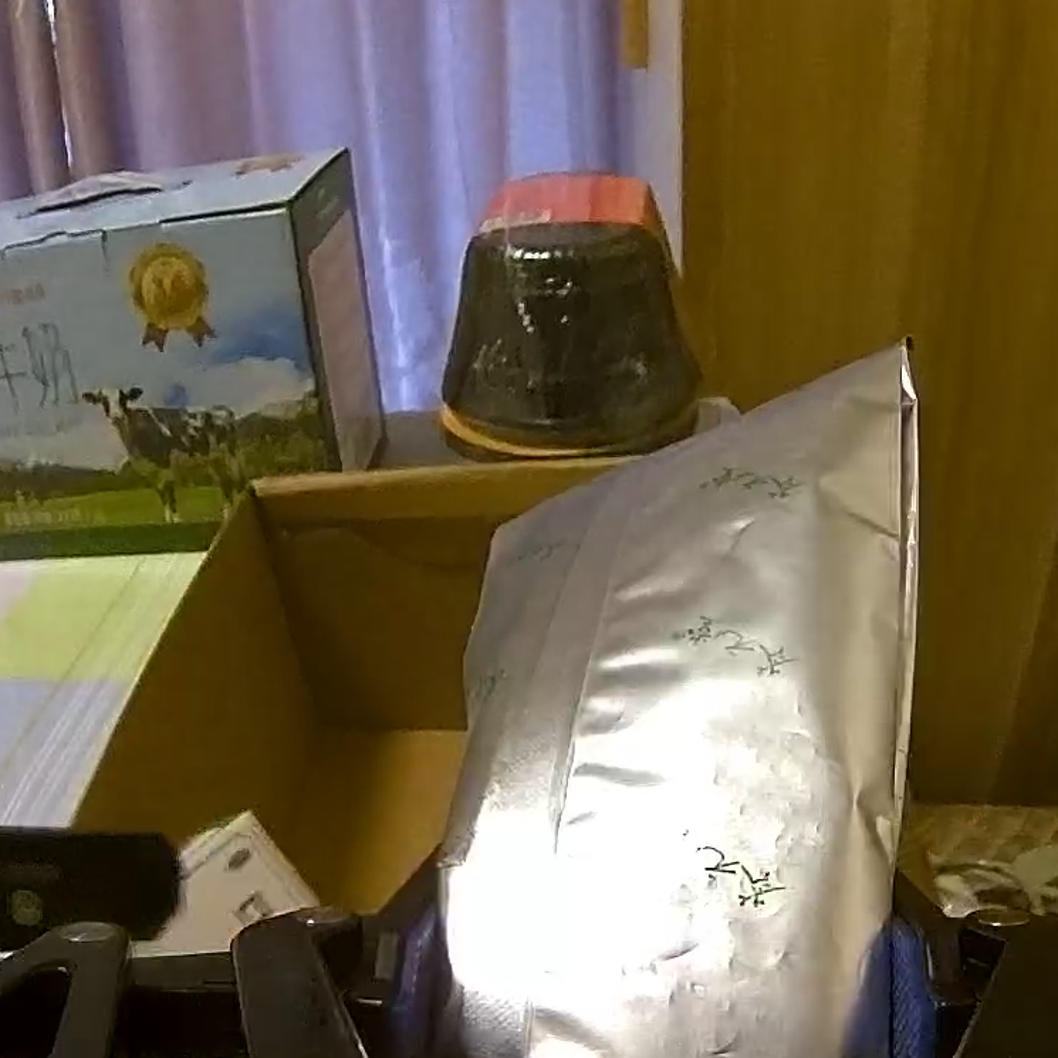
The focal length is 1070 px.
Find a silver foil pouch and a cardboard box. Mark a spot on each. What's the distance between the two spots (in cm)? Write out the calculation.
Silver foil pouch: pixel (688, 666), depth ~ 12.4 cm
Cardboard box: pixel (128, 347), depth ~ 49.7 cm
Offset in the image plane ~ 31.7 cm
Depth offset = 49.7 - 12.4 = 37.3 cm
Distance = sqrt(offset in the image plane**2 + depth offset**2) = sqrt(31.7**2 + 37.3**2) = 49.0 cm
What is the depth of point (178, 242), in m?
0.466
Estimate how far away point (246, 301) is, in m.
0.488
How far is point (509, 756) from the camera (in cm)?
12.5
